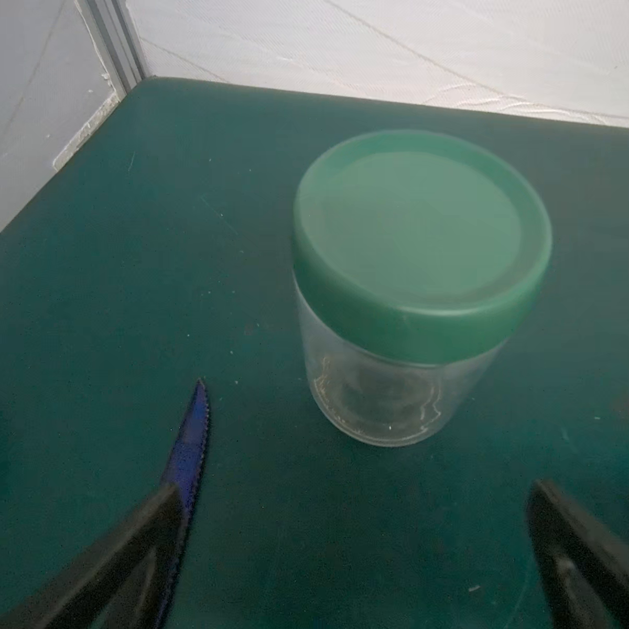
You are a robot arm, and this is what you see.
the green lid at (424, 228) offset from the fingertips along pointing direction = 2.2 centimeters
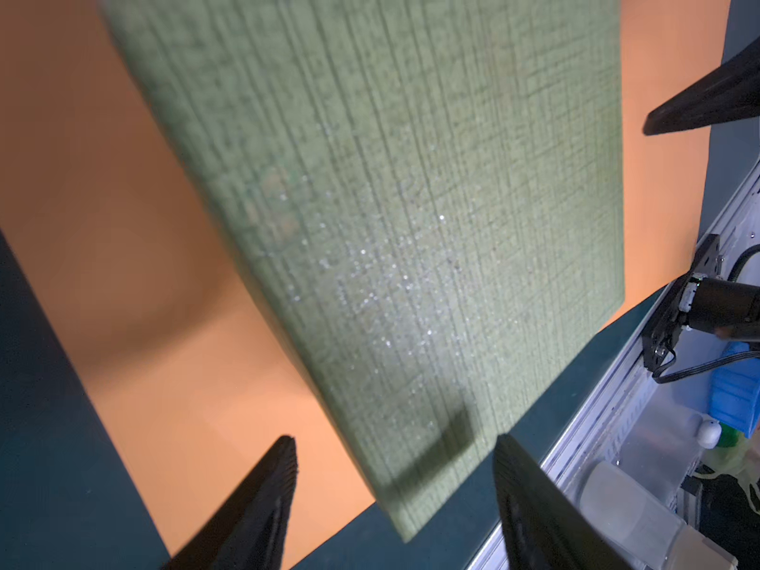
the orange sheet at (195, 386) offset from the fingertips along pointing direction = 2.9 centimeters
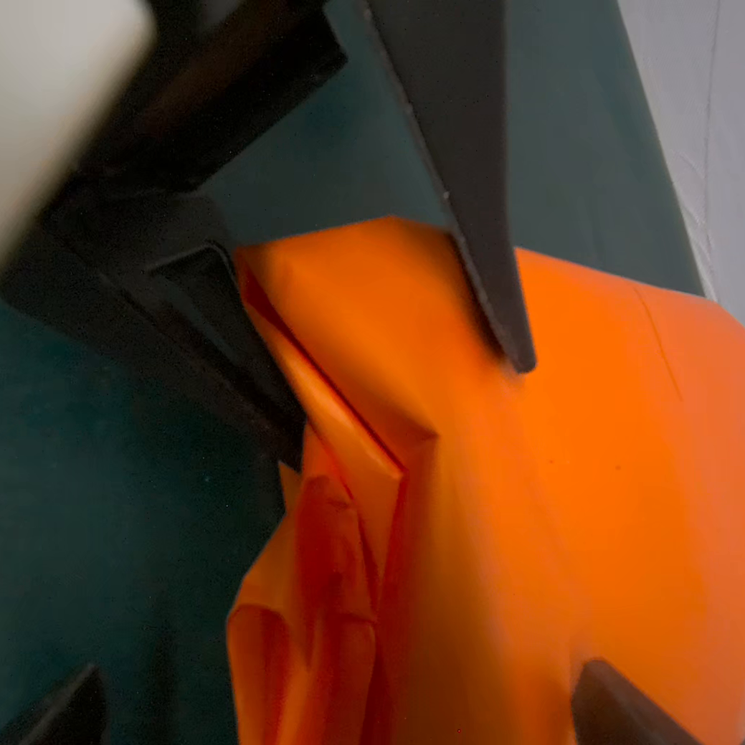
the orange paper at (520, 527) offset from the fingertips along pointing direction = 2.0 centimeters
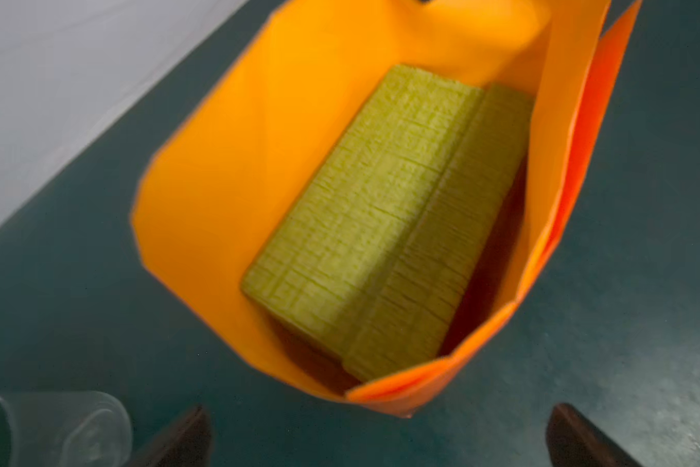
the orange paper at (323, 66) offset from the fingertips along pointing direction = 11.9 centimeters
